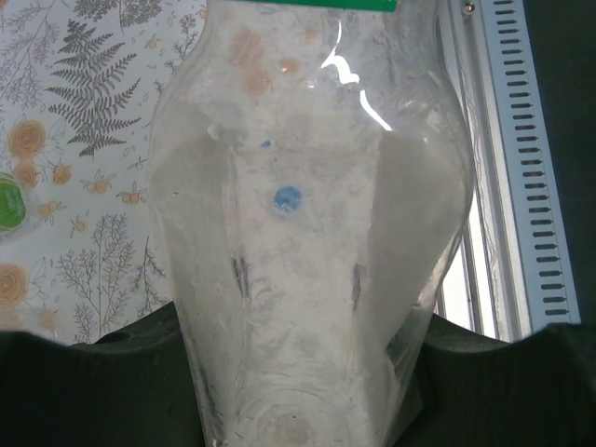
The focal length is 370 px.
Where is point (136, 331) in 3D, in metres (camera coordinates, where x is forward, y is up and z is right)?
(0.081, -0.024, -0.035)

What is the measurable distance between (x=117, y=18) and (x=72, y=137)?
13.8 cm

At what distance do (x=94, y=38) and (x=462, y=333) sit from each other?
449mm

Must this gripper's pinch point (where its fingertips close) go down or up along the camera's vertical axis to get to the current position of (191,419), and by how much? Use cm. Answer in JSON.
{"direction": "down", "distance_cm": 2.4}

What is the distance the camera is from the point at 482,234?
1.051ft

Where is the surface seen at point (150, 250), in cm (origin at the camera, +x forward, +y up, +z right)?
(33.9, -2.4, -13.4)

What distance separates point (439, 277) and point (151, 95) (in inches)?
12.90

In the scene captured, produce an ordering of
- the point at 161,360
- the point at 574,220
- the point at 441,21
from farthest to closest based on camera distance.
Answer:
1. the point at 441,21
2. the point at 574,220
3. the point at 161,360

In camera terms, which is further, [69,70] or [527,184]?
[69,70]

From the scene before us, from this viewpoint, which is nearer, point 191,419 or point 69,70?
point 191,419

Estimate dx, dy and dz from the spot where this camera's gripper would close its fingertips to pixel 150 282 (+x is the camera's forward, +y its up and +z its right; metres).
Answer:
(0.184, -0.035, -0.133)

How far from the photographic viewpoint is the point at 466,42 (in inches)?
13.82

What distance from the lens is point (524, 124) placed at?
1.095ft

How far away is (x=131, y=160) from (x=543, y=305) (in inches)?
15.59

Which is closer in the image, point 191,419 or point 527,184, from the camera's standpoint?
point 191,419

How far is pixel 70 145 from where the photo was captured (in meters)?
0.363

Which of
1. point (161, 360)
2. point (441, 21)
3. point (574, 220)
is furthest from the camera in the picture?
point (441, 21)

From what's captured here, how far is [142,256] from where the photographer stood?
0.338 meters

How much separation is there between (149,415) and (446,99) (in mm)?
367

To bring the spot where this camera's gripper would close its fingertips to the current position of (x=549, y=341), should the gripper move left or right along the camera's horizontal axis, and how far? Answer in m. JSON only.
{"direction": "right", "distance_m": 0.023}

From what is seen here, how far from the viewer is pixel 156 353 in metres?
0.063

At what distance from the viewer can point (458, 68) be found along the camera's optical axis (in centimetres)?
34.8

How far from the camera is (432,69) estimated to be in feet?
1.165

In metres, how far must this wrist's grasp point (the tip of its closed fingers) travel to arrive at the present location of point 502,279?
0.243

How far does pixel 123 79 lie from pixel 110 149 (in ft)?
0.248

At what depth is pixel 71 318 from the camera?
1.093 ft

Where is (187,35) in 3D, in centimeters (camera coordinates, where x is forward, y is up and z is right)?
(37.4, 19.5, -11.1)
